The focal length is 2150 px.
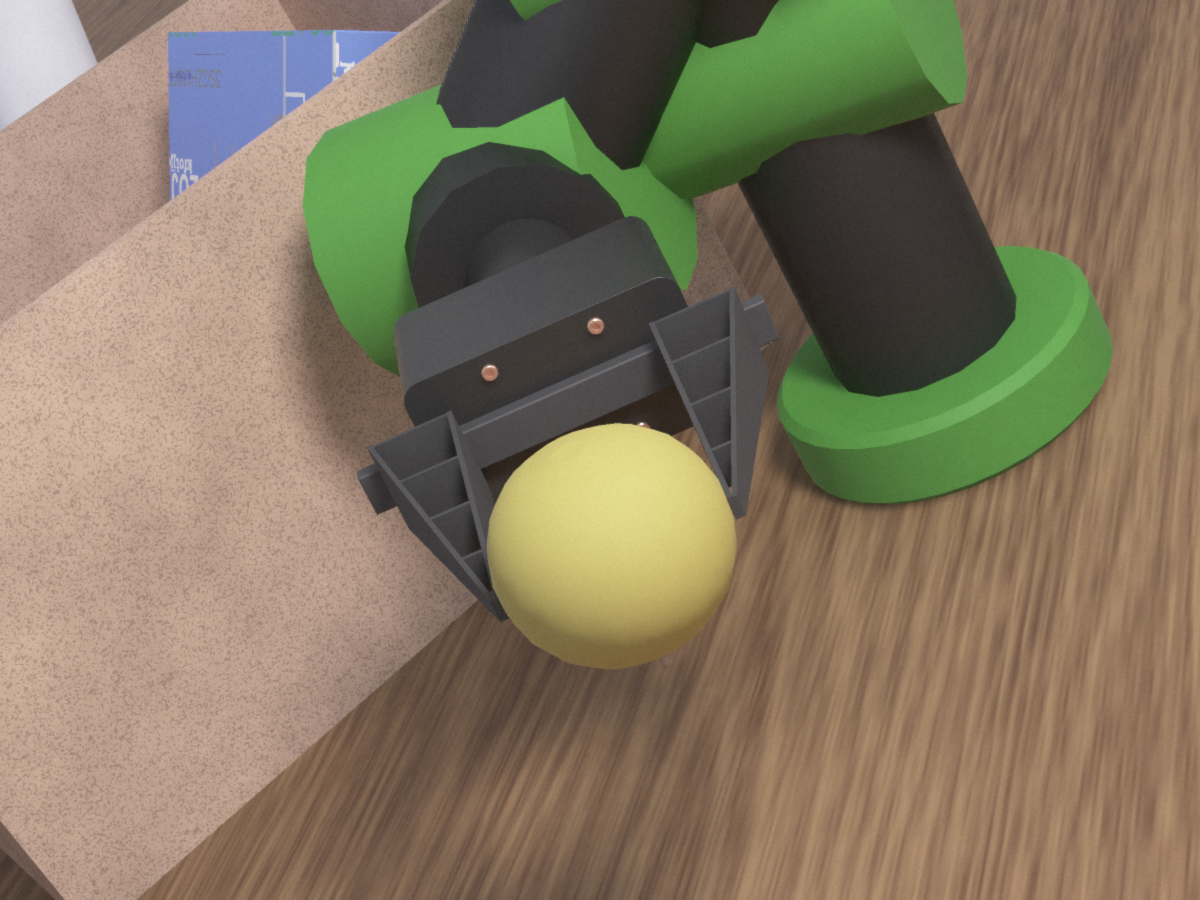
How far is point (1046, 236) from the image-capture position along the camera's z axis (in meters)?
0.959

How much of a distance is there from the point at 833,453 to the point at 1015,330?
85 millimetres

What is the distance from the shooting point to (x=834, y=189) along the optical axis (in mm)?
789

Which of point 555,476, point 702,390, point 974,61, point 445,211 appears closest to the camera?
point 555,476

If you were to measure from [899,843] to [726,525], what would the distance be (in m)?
0.191

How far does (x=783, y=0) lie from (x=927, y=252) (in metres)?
0.119

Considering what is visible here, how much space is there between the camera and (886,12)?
0.734m

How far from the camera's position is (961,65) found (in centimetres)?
80.2

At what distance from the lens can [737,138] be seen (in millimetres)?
776

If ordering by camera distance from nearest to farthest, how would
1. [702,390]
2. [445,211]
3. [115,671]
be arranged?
[702,390] → [445,211] → [115,671]

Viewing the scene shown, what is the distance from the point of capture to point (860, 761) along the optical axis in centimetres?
72.1

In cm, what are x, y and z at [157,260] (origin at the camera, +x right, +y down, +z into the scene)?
(-17.1, -7.3, 82.9)

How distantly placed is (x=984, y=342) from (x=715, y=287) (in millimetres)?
181

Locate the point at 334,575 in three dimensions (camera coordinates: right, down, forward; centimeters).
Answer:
(-11.0, 5.2, 89.2)

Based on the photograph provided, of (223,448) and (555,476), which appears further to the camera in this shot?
(223,448)

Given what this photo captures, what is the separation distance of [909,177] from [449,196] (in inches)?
7.09

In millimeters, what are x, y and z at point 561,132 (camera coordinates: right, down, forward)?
(-13, -109, 736)

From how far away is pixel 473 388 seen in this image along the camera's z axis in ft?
2.080

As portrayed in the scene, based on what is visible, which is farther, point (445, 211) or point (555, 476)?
point (445, 211)

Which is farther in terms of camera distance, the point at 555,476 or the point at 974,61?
the point at 974,61

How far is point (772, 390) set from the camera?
0.962 meters

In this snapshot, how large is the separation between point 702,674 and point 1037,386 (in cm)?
16.6

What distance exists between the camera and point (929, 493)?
82.4cm
